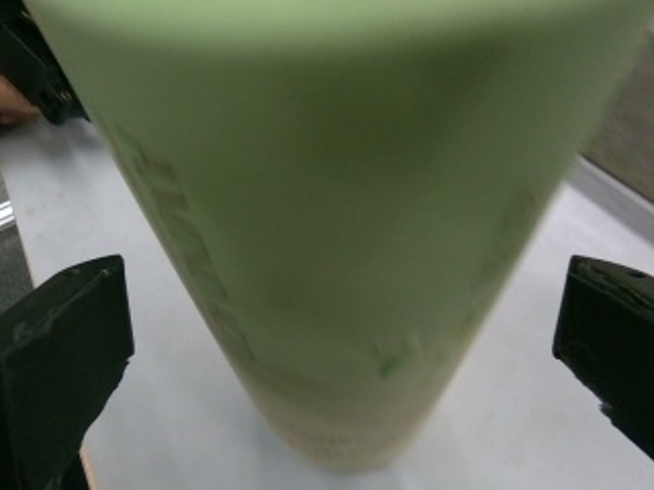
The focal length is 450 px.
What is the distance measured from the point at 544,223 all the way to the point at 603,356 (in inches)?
7.02

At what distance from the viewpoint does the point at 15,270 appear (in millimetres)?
1151

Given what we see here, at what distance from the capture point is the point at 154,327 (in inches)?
8.58

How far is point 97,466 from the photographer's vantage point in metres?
0.181

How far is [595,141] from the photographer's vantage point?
25.5 cm

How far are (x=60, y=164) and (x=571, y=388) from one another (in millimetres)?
323

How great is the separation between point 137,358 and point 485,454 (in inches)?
6.26

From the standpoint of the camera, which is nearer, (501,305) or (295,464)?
(295,464)

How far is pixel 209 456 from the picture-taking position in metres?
0.182

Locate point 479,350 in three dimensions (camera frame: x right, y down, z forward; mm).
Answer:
(69, 48, 205)

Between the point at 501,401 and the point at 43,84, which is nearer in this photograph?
the point at 501,401

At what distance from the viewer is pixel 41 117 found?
32.4 cm

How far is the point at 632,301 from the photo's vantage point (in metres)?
0.076

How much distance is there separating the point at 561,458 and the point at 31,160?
349 millimetres

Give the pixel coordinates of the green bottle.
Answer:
(340, 223)

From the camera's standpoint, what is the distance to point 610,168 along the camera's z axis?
0.255 meters

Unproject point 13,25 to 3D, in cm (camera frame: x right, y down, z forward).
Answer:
(-17.7, -12.4, 23.9)

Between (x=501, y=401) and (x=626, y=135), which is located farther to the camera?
(x=626, y=135)
